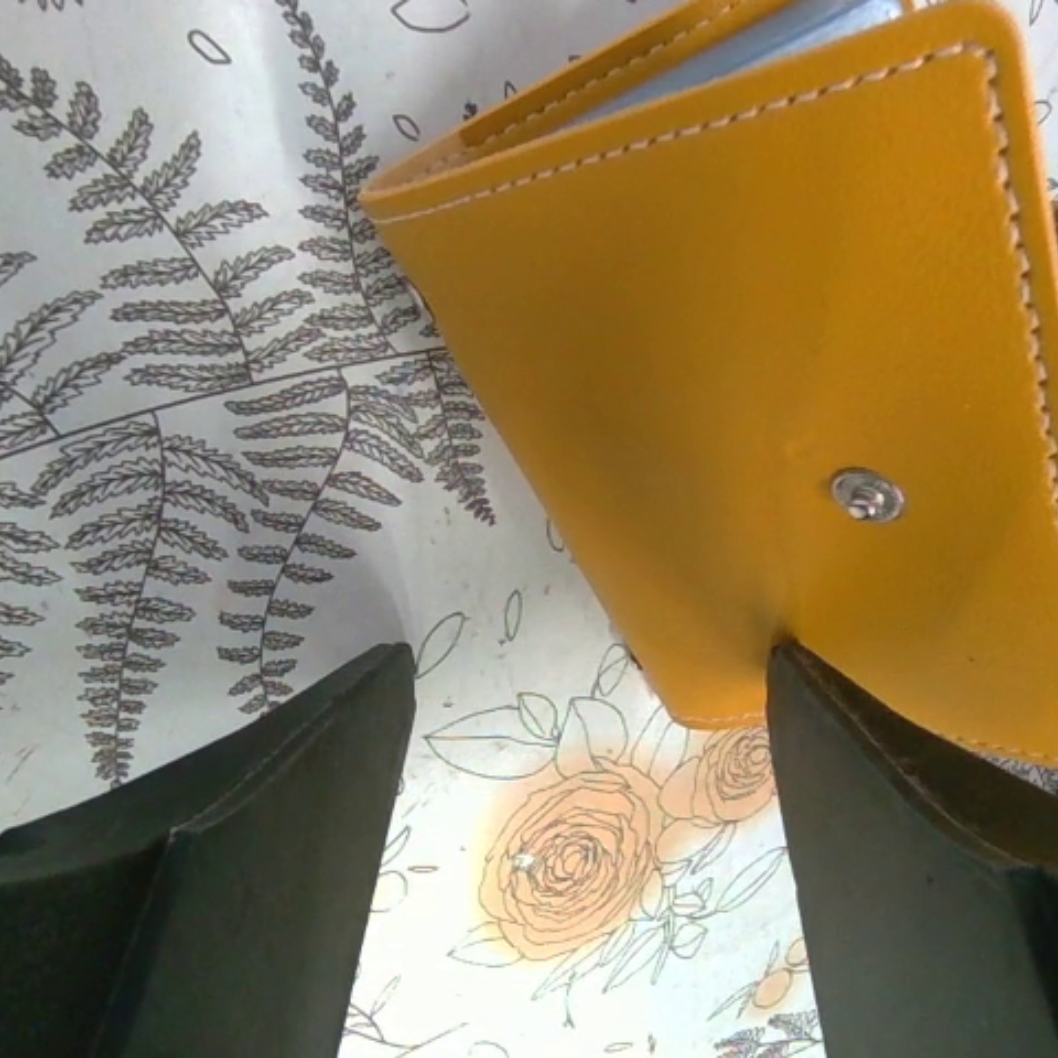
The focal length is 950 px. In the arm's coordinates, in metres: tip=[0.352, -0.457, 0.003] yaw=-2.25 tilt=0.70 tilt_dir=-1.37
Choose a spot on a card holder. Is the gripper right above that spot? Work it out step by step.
Card holder: pixel (785, 318)
Where the gripper would land: (541, 619)
Error right in the picture ≈ 0.005 m
Error up in the picture ≈ 0.056 m
Picture right, in the arm's axes = (cos(yaw), sin(yaw)) = (cos(-2.25), sin(-2.25)) = (-0.628, -0.778)
Picture up, in the arm's axes = (-sin(yaw), cos(yaw)) = (0.778, -0.628)
Move = error right * picture right + error up * picture up = 0.005 * (-0.628, -0.778) + 0.056 * (0.778, -0.628) = (0.040, -0.039) m
New position = tip + move = (0.352, -0.457) + (0.040, -0.039) = (0.392, -0.496) m
Length of the move = sqrt(0.040^2 + (-0.039)^2) = 0.056 m
Lined up (within 0.02 m)? 0.056 >= 0.02, so no
